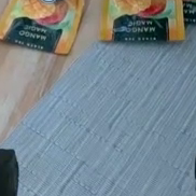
(1) Where along the depth axis is the grey mat located at (158, 150), counting from the camera?
Solution: Maybe 22.6 cm.
(2) Where along the depth axis is the point at (93, 104), counting from the camera?
Solution: Maybe 24.4 cm.
(3) Where along the depth axis is the point at (151, 109), counting from the camera?
Solution: Maybe 24.2 cm.
